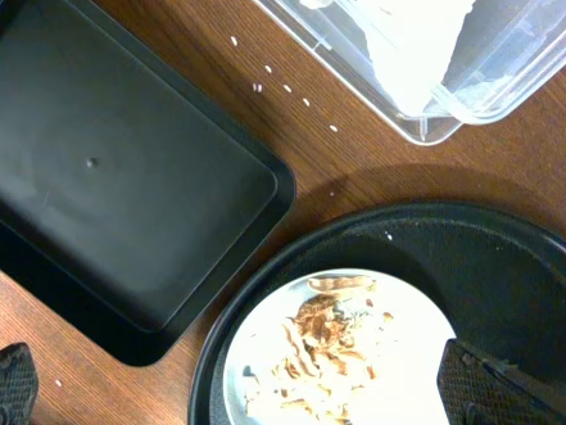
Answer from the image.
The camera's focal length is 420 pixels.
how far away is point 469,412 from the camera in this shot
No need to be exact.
About 3 inches
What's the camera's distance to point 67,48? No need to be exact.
About 12 inches
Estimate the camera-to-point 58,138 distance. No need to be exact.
About 12 inches
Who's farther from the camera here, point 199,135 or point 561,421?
Point 199,135
